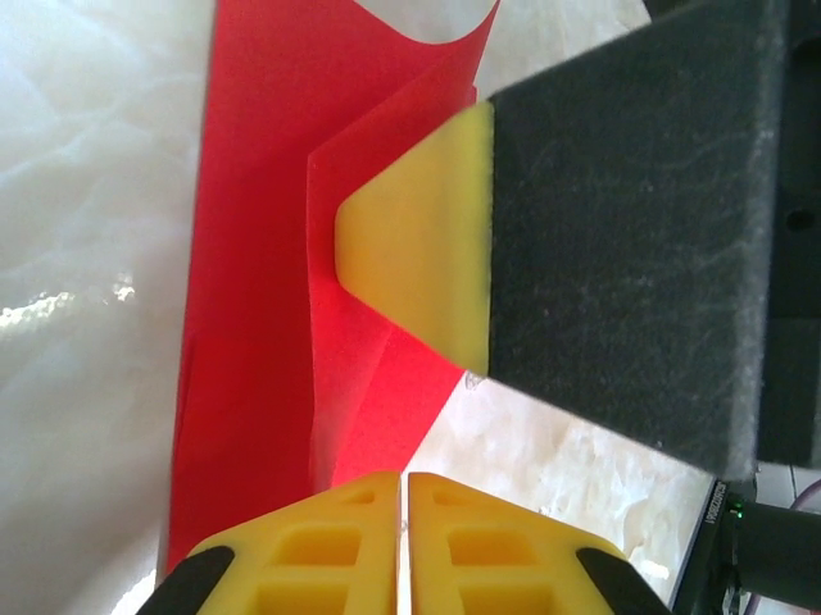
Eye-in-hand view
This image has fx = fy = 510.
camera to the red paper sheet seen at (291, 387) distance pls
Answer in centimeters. Estimated at 11.9cm.
